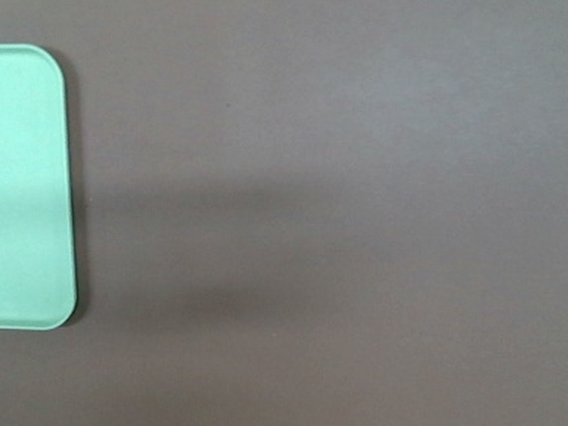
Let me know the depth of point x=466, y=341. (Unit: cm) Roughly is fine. 52 centimetres.
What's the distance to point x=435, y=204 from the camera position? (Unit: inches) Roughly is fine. 20 inches.
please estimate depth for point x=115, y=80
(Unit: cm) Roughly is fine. 52 centimetres.
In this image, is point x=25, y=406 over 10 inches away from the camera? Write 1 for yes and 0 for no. 1
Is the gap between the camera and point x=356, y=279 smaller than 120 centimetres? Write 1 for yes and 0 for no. 1
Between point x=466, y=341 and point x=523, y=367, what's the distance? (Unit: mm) 57 millimetres.
